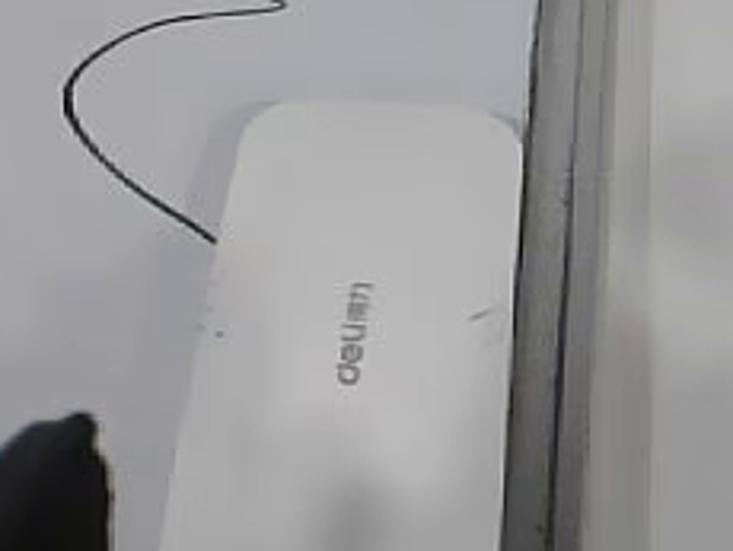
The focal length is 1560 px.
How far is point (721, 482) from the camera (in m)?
0.33
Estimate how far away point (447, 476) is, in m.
0.29
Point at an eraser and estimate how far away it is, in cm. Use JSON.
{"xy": [342, 406], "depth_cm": 29.4}
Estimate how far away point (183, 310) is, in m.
0.34
